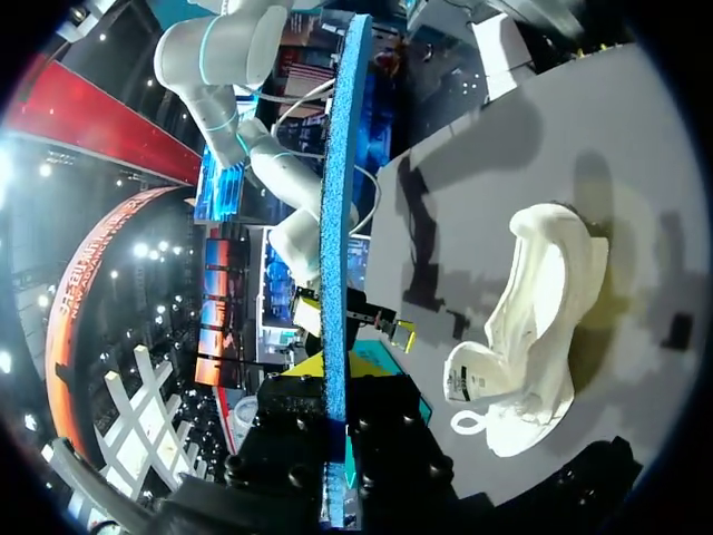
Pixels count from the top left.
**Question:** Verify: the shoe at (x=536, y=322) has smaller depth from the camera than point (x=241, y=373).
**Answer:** yep

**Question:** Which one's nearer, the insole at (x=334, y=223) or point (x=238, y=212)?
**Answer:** the insole at (x=334, y=223)

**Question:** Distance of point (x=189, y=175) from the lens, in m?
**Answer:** about 3.86 metres

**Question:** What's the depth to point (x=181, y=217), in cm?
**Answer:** about 442 centimetres

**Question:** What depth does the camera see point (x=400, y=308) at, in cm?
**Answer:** about 64 centimetres

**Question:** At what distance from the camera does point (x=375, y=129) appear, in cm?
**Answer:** about 226 centimetres

